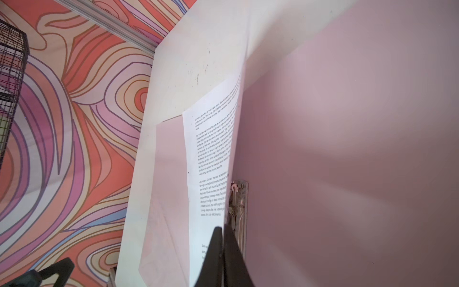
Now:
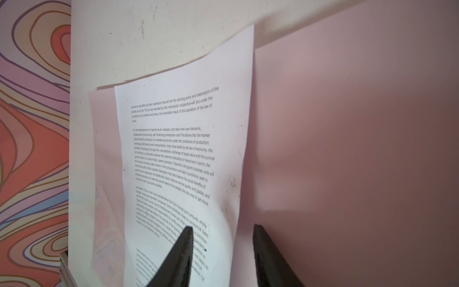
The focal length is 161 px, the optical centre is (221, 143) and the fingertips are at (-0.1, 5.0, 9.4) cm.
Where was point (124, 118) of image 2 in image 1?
[189, 130]
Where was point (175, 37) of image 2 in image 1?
[219, 79]
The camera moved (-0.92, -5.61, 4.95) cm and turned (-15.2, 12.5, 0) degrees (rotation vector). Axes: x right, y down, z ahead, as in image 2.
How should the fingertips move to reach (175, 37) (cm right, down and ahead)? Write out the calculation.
Same point in image 1: (219, 79)
Lens distortion: small
With the camera's turn undone = (219, 79) rotated by (15.2, -12.5, 0) degrees = (180, 19)
Disparity in y = 19 - 37 = -18 px
Pixels from centre = 19 - 143 = -124 px
Depth = (focal length * move down - pixels from centre * move ahead) / disparity = (161 * (-5.61) - (-124) * 4.95) / (-18) = (-903.21 - (-613.8)) / (-18) = -289.41 / (-18) = 16.1 cm
Right of the camera: about -4.6 cm
Down from the camera: about -9.9 cm
Offset = (right, down, depth) - fingertips = (-4.6, -9.9, 16.1) - (-0.1, 5.0, 9.4) = (-4.5, -14.9, 6.7) cm
Would the fingertips close on that exact spot? no
